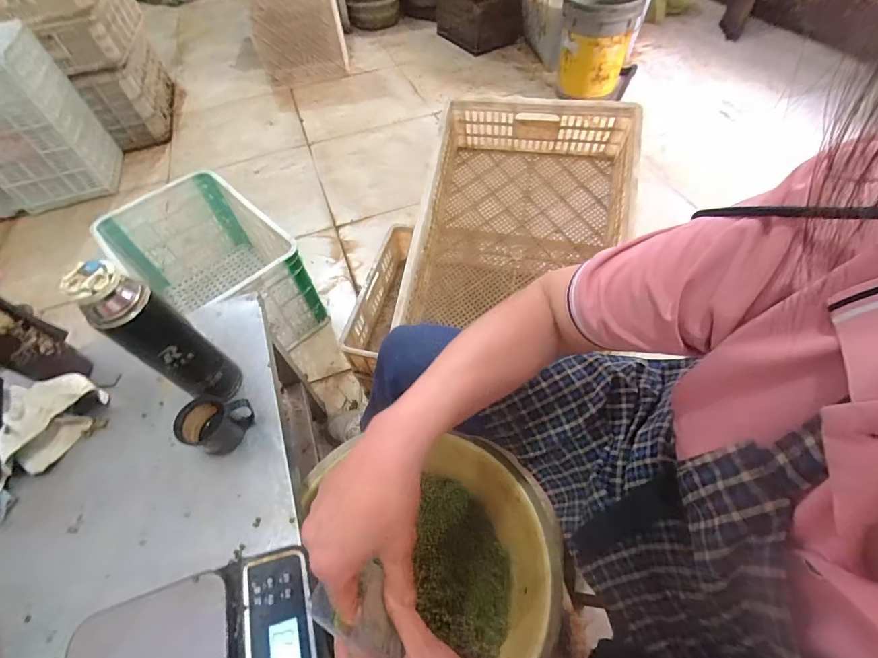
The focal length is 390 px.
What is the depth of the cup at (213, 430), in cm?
51.1
